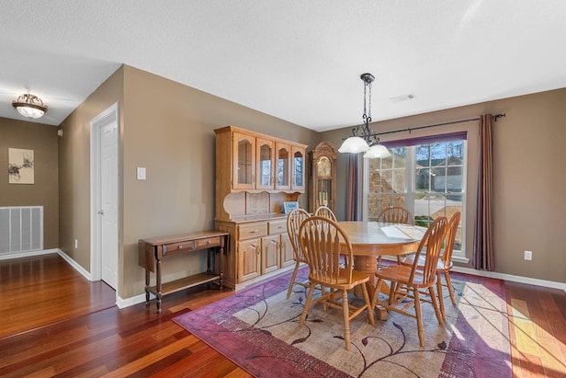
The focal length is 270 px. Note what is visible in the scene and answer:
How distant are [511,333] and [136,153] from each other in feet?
12.2

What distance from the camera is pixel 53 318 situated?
7.98ft

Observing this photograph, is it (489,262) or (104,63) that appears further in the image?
(489,262)

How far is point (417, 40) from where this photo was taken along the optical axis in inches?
83.9

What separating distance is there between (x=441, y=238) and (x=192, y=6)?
2486 mm

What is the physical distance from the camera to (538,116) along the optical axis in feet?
10.7

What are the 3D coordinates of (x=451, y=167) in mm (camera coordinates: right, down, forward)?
(2539, -318, 3978)

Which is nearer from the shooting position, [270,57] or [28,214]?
[270,57]

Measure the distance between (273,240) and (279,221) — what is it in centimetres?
28

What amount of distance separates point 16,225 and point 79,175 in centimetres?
193

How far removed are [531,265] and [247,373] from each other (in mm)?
3727

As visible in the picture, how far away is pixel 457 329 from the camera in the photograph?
2196 mm

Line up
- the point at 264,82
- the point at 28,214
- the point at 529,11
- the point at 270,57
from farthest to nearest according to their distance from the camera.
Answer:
the point at 28,214
the point at 264,82
the point at 270,57
the point at 529,11

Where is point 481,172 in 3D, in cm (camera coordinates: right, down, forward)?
(268, -22, 355)

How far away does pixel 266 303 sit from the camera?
8.98ft

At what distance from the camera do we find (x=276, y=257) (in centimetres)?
363

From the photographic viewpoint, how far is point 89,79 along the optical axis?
9.63 feet

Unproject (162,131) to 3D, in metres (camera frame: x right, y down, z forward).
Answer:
(-1.32, -0.63, 2.91)

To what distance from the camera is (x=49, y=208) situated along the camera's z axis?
15.9 ft

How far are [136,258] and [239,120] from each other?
218 centimetres

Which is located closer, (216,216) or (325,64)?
(325,64)

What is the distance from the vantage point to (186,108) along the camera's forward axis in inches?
123

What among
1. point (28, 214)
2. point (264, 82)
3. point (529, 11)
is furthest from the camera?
point (28, 214)
